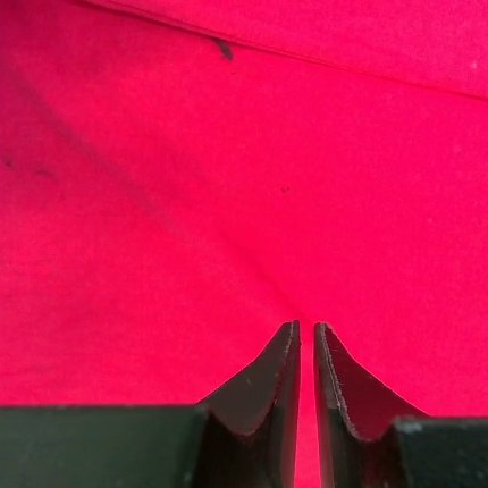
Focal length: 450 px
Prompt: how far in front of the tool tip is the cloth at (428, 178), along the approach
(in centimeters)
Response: 10.5

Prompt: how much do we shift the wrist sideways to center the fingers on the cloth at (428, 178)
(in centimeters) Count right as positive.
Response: 6.2

